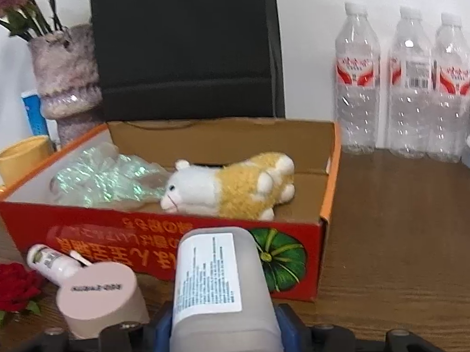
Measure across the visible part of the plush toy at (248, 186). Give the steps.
Actual size ≈ 13.3 cm
Edges: (166, 186), (293, 186)
Apparent size = 293 − 166 = 127 px
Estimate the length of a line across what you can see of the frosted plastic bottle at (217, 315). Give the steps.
Actual size ≈ 3.5 cm
Edges: (173, 315), (274, 315)
Apparent size = 274 − 173 = 101 px
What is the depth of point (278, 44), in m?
0.44
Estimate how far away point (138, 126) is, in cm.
47.0
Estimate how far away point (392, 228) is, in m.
0.32
